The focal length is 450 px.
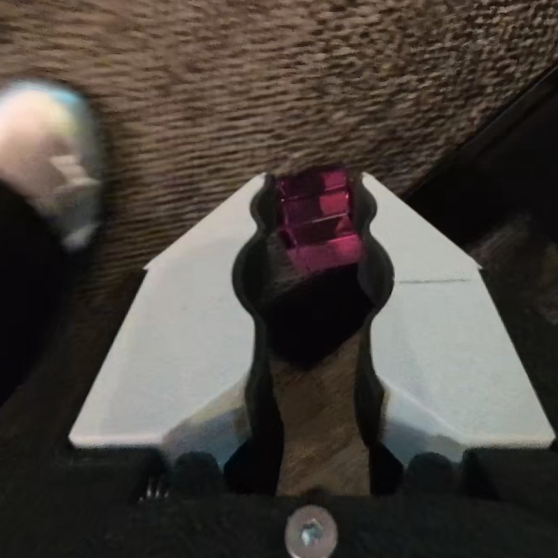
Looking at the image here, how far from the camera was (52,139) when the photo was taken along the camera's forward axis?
0.293 metres

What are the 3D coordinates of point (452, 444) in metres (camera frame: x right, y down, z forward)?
(0.025, 0.022, 0.065)

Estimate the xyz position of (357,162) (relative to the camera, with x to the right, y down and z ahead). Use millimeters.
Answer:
(63, -96, 343)

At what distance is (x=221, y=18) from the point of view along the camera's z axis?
0.897 ft

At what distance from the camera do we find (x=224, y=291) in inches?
3.61

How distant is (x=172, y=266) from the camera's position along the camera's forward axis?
9.9 centimetres

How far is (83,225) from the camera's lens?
33.9 centimetres

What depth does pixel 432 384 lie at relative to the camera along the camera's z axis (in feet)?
0.236

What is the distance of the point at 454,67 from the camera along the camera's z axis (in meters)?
0.301

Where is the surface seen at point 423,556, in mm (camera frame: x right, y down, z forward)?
(16, 29, 52)

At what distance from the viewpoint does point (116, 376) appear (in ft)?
0.256

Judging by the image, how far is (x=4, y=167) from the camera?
0.952ft
